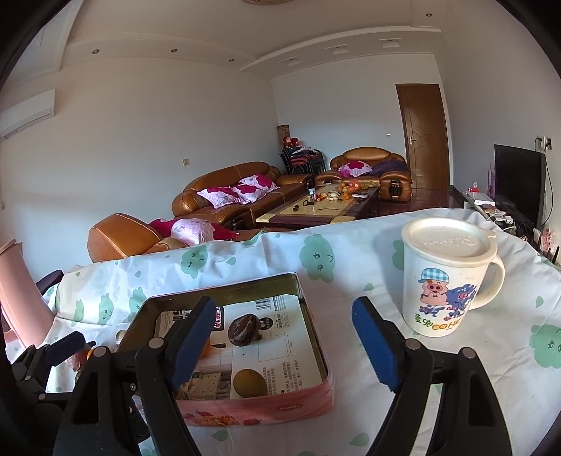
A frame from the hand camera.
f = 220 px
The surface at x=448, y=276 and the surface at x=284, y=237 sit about 216mm from each other.
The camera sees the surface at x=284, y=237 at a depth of 300mm.
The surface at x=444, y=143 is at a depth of 2868mm.
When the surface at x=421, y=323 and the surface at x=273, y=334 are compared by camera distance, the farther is the surface at x=273, y=334.
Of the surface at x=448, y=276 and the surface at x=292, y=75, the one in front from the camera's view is the surface at x=448, y=276.
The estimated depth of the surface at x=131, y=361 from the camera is 59mm.
